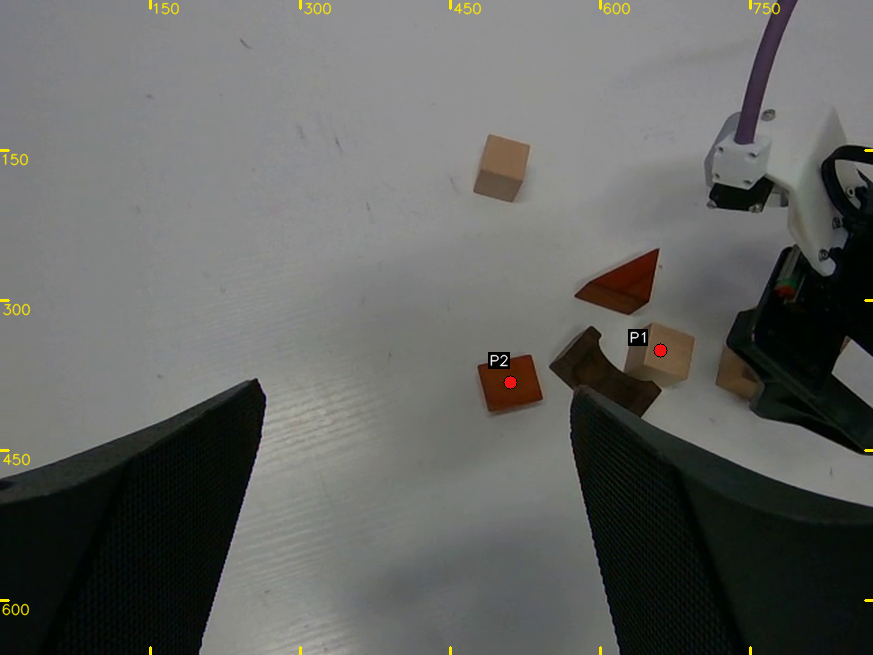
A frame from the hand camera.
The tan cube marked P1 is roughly 4.0 centimeters across.
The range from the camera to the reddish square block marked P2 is 33.3 centimeters.
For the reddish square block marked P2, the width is 3.7 centimeters.
